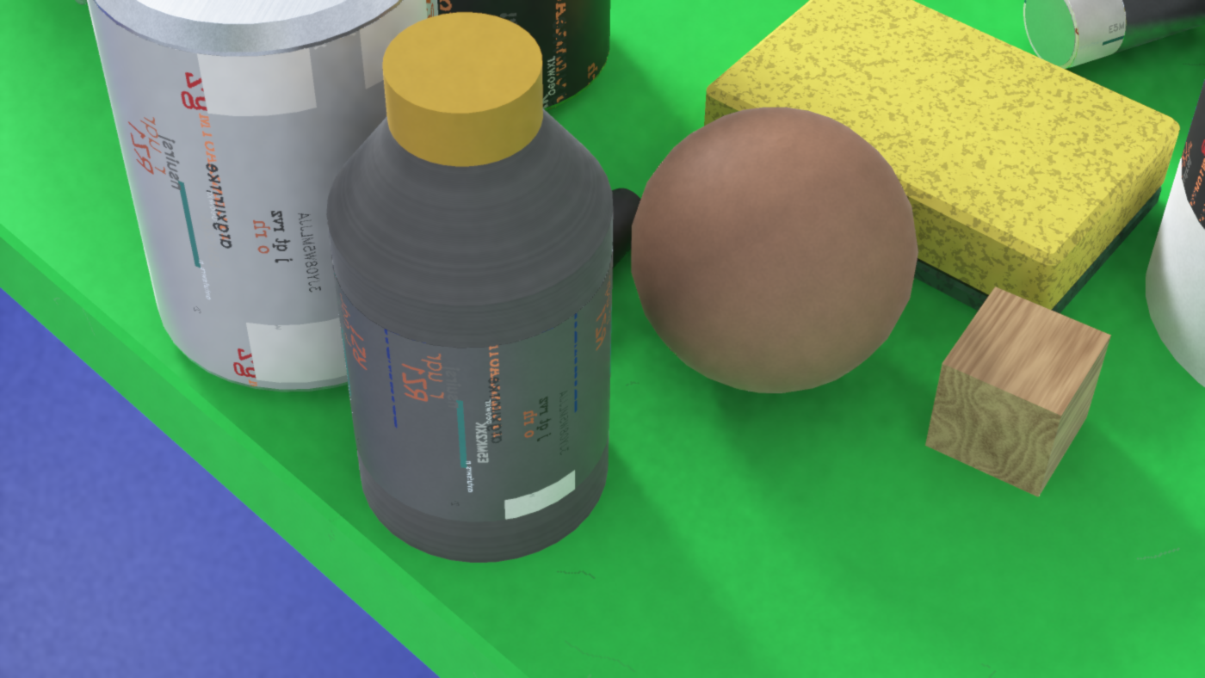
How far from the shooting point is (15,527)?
1416 mm

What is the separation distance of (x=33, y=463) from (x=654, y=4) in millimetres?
1014

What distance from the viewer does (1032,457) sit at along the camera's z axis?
436mm

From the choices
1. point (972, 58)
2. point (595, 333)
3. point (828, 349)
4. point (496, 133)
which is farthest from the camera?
point (972, 58)

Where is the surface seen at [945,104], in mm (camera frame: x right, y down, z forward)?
(88, -60, 495)

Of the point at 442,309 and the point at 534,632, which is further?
the point at 534,632

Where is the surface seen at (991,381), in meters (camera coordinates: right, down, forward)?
(0.087, 0.009, 0.429)

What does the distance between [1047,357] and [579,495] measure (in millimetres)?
110

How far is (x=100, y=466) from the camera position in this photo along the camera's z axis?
1.46 meters

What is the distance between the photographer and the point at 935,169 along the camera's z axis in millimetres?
478

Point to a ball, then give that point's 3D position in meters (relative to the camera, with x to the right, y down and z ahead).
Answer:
[774, 249], at (0.037, -0.019, 0.417)

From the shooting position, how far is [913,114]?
1.616ft

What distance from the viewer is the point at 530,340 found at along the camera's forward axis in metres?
0.38

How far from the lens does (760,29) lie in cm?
56.1

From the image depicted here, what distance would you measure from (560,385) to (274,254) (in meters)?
0.07

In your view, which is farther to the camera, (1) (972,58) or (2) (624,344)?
(1) (972,58)

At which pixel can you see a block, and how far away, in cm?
(1016, 390), 42.7 cm

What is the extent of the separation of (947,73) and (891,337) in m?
0.08

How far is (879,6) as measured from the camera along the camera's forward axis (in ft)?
1.72
